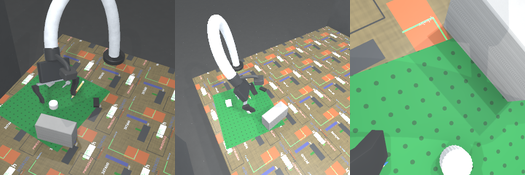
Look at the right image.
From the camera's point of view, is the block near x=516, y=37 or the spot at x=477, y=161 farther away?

The spot at x=477, y=161

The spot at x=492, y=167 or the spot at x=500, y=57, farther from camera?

The spot at x=492, y=167

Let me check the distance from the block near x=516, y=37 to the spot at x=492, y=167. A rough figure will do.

Around 14 cm

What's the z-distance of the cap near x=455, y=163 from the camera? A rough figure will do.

Around 14 cm

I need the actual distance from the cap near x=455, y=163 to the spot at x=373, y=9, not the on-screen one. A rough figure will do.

Around 18 cm

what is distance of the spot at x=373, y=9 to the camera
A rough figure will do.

Around 18 cm

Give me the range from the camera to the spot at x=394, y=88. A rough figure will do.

Around 17 cm

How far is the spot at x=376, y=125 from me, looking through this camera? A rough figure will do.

Around 16 cm

